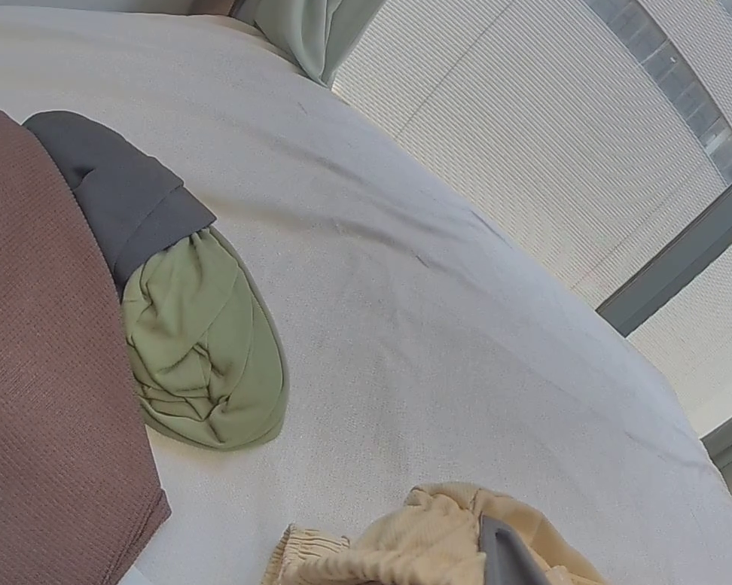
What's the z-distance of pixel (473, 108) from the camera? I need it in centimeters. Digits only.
109.4
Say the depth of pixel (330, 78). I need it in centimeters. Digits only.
101.8
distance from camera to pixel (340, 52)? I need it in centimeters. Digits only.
96.9
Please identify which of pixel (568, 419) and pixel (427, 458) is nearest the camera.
pixel (427, 458)
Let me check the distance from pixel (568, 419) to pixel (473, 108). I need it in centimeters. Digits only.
96.4
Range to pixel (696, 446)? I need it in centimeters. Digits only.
85.4
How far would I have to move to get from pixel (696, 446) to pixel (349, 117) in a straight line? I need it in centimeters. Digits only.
136.0
